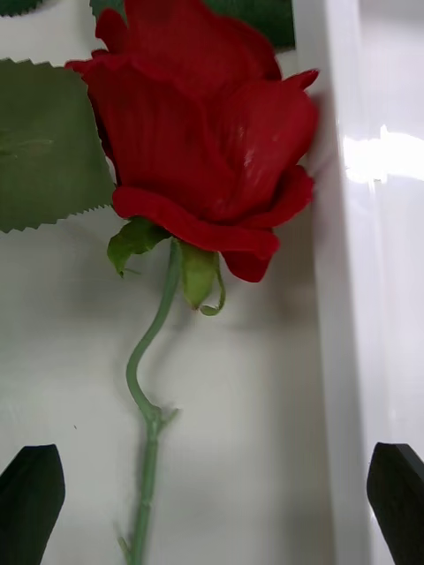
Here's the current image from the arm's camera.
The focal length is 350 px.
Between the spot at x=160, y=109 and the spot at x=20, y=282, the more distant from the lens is the spot at x=20, y=282.
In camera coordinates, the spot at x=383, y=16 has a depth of six inches.
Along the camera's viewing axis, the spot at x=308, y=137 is four inches out.
